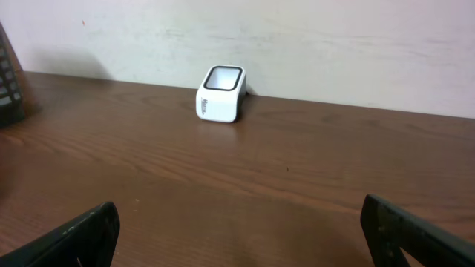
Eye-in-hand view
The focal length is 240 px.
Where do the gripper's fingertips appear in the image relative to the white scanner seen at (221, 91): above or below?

below

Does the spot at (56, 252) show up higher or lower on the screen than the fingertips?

lower

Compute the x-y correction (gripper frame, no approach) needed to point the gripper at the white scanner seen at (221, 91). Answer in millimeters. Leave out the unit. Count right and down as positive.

(-30, 54)

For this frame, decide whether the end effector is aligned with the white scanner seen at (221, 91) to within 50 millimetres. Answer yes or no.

no

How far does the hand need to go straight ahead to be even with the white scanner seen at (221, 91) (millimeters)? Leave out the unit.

398

